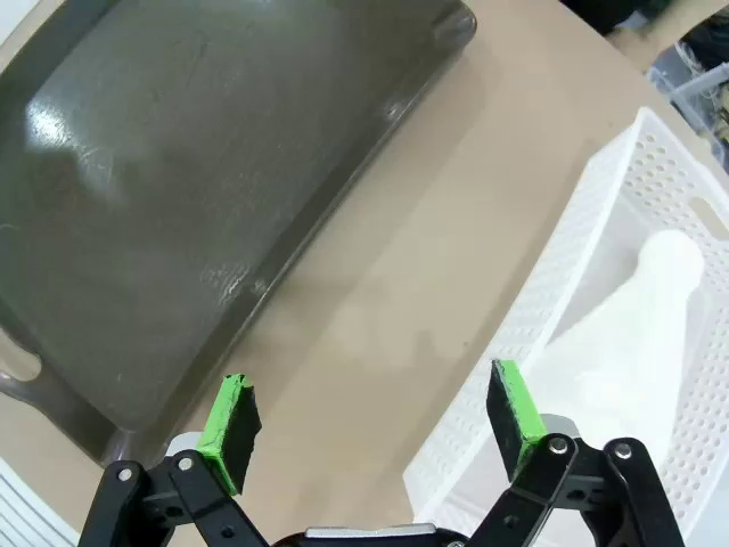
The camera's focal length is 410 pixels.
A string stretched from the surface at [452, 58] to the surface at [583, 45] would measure 159 millimeters.
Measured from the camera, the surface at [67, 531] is 291 millimeters away.
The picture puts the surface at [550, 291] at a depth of 210 millimeters.
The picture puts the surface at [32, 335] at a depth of 209 millimeters.
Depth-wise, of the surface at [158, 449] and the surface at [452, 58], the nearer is the surface at [158, 449].
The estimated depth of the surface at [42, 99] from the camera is 219 millimeters.
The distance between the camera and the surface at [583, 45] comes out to 293 millimeters.
